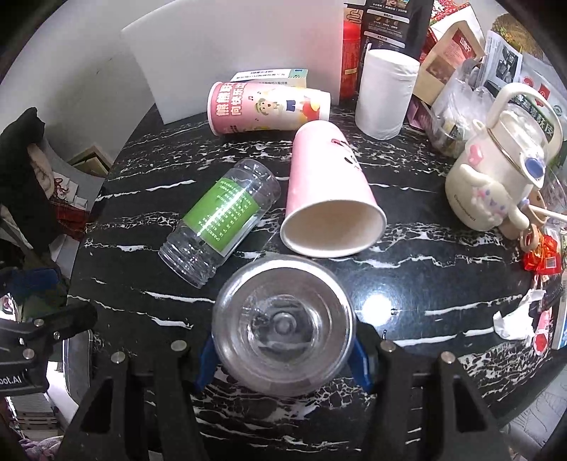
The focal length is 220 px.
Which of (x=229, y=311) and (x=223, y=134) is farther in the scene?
(x=223, y=134)

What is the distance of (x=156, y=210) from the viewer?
0.874 ft

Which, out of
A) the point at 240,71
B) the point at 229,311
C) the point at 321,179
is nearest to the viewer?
the point at 229,311

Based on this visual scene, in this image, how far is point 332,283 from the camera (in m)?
0.09

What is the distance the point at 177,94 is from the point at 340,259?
405 mm

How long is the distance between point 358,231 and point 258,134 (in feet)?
0.71

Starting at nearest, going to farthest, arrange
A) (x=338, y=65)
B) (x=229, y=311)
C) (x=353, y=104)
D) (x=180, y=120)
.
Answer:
(x=229, y=311) → (x=338, y=65) → (x=353, y=104) → (x=180, y=120)

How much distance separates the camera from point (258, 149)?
0.29 metres

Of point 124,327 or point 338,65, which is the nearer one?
point 124,327

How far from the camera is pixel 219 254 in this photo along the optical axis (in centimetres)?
18.9

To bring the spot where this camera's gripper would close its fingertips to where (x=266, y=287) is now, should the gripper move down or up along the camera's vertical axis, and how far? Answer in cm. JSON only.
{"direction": "up", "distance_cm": 1.9}

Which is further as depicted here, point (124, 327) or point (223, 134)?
point (223, 134)

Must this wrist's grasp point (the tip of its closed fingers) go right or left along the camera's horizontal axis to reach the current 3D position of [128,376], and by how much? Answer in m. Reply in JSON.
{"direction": "left", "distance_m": 0.056}

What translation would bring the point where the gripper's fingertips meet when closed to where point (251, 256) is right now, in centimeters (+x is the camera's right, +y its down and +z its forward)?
(-3.3, -2.4, 9.6)

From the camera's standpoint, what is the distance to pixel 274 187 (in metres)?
0.21

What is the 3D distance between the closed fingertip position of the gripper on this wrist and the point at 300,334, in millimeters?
48

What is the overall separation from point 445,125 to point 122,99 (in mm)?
870

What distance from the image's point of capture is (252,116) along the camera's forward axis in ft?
0.83

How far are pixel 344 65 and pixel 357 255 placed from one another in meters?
0.30

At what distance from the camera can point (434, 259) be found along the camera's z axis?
0.20 m

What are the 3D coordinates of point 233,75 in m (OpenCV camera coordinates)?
(-0.084, -0.291, 0.283)

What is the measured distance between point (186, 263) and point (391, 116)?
0.32 m

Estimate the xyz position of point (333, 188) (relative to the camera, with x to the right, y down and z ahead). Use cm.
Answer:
(3.6, -3.9, 14.7)

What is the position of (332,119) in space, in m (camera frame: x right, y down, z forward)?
(0.082, -0.203, 0.305)

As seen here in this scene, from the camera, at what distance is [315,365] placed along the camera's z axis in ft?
0.25

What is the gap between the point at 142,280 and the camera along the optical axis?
227 mm

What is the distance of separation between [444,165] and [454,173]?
0.280ft
